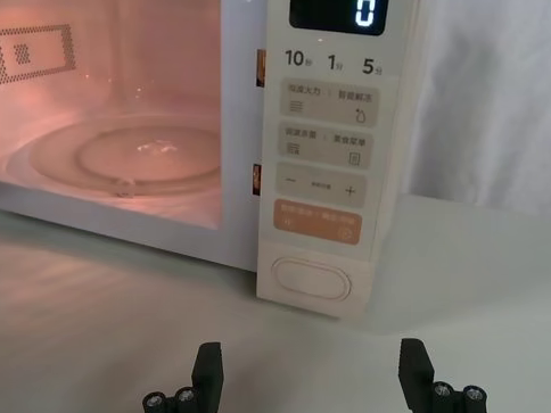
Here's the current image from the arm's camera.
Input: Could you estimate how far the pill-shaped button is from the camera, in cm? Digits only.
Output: 31.6
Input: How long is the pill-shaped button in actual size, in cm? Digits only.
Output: 5.8
